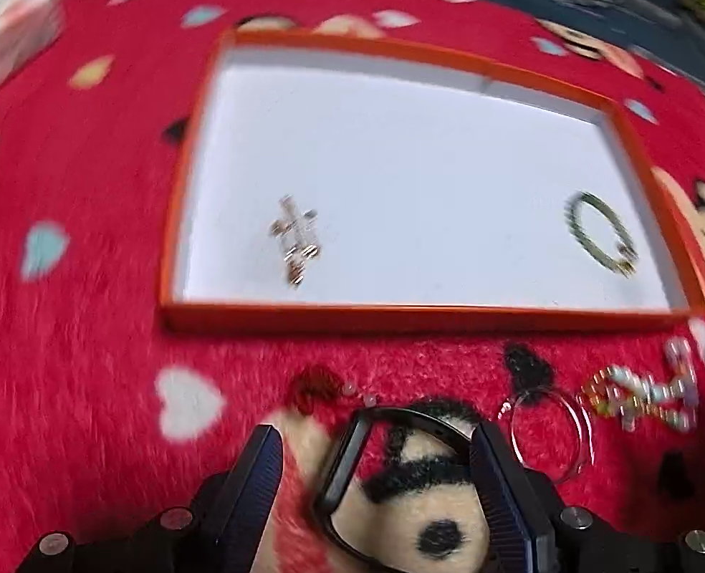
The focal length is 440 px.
[INFO] the point at (x=68, y=389) depth estimate (centimeters): 16
[INFO] the orange-rimmed white tray at (x=418, y=318) or the point at (x=558, y=168) farther away: point at (x=558, y=168)
[INFO] the point at (x=523, y=496) depth value (centimeters): 8
[INFO] the point at (x=667, y=412) camera depth (centimeters): 20
[INFO] the point at (x=216, y=266) distance to camera (centimeters): 20
[INFO] distance the orange-rimmed white tray at (x=418, y=318) to the point at (x=558, y=168) (centimeters): 17
[INFO] range to the point at (x=644, y=388) (centimeters): 20
[INFO] 3D distance between the point at (x=68, y=389) and the point at (x=523, y=496) (centimeters): 18
